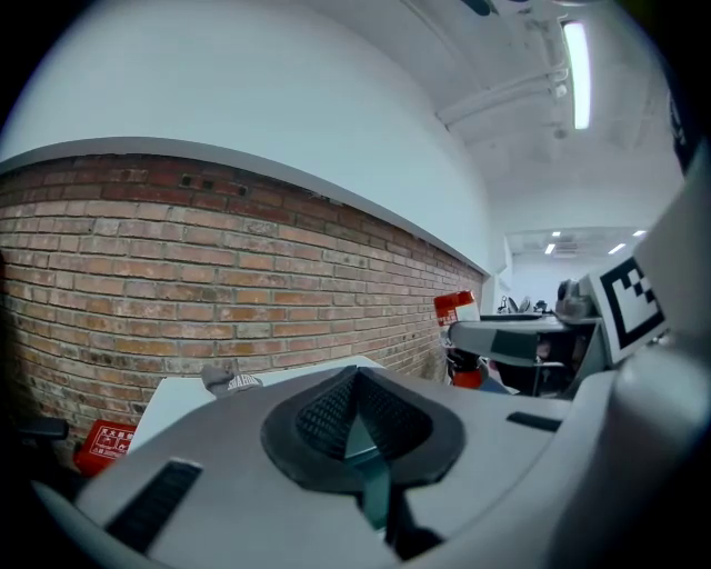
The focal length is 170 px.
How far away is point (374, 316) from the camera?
843 millimetres

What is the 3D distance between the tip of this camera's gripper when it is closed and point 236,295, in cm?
53.3

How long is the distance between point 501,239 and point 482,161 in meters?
1.262

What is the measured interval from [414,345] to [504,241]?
2.423m

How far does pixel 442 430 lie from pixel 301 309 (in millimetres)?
615

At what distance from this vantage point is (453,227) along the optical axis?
115.7cm

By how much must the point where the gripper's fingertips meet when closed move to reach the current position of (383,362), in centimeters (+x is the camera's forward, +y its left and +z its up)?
(78.8, -15.1, -39.4)

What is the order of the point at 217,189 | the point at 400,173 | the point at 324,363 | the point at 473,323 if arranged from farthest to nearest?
the point at 400,173, the point at 324,363, the point at 217,189, the point at 473,323

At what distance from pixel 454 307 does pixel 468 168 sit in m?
2.409

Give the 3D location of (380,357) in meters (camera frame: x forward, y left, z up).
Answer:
(0.880, -0.136, -0.404)

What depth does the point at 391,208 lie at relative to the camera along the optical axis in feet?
2.295

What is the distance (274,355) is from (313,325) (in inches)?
7.27

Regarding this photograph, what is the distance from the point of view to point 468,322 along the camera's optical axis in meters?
0.136

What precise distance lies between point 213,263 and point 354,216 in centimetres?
59.5

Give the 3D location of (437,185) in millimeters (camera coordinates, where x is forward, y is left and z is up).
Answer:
(1000, -564, 692)

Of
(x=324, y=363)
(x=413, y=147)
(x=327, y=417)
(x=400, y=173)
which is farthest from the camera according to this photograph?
(x=413, y=147)

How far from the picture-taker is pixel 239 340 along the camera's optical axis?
0.476 meters

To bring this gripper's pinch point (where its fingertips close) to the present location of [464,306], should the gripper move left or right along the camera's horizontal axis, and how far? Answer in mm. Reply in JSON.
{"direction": "right", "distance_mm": 99}

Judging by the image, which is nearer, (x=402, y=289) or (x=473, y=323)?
(x=473, y=323)

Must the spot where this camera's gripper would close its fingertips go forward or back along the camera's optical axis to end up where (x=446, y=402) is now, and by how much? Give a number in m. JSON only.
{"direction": "back", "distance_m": 0.054}

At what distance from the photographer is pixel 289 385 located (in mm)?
77

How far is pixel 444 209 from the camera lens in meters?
1.062

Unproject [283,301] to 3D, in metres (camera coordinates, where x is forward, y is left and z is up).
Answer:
(0.569, 0.256, -0.062)

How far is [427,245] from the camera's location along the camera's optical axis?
1136 millimetres

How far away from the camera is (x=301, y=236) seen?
0.600 meters

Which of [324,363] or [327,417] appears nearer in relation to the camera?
[327,417]

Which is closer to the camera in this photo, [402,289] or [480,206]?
[402,289]
